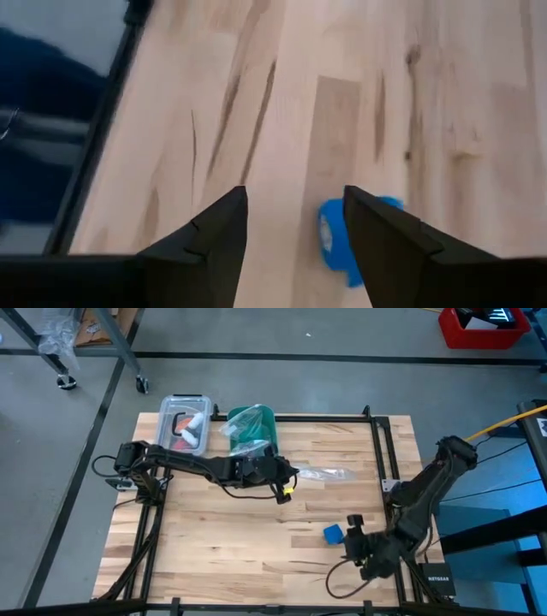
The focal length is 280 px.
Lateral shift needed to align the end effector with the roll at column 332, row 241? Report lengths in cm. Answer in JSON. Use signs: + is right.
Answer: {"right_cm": 3}
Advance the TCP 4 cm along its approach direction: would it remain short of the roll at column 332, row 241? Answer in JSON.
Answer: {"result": true}
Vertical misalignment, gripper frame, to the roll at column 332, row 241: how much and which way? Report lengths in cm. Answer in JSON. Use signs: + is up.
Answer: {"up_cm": -8}
